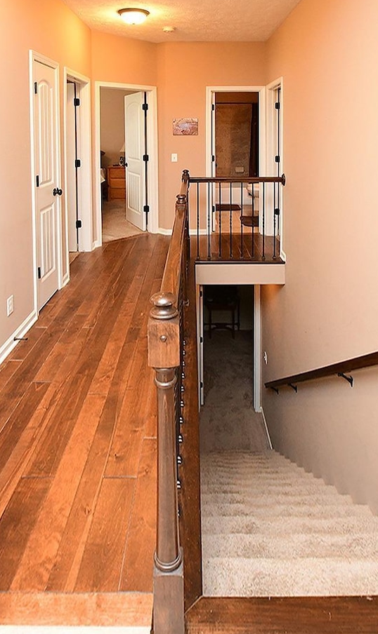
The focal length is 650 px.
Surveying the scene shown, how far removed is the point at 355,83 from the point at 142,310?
2.50 meters

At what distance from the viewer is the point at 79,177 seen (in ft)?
26.0

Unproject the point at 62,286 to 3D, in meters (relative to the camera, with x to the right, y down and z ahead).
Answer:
(-1.26, -0.30, 6.44)

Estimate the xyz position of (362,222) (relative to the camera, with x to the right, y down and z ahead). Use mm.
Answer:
(1105, -601, 4118)

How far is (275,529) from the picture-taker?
2.92 meters

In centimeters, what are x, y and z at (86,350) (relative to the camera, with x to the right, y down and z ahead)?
(-73, 24, 462)

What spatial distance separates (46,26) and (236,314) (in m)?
7.30

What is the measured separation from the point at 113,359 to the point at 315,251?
7.00 ft

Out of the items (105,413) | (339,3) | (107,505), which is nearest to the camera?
(107,505)

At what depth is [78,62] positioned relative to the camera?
7026 millimetres

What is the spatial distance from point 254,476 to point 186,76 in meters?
5.78

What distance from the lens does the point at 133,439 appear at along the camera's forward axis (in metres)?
3.31

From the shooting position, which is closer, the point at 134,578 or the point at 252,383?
the point at 134,578

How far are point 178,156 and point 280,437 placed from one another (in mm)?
3988

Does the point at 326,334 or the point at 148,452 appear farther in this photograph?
the point at 326,334

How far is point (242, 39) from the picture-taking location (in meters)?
8.25

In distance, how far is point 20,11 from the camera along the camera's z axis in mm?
4760

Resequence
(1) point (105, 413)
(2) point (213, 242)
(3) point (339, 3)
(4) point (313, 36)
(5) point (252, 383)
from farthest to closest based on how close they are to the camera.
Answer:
(5) point (252, 383) > (2) point (213, 242) > (4) point (313, 36) > (3) point (339, 3) > (1) point (105, 413)

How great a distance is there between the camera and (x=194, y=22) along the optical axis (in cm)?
707

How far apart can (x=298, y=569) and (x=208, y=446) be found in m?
6.06

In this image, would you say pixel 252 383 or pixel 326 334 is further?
pixel 252 383

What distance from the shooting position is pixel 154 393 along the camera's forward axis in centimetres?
386

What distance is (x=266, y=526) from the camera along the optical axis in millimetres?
2919
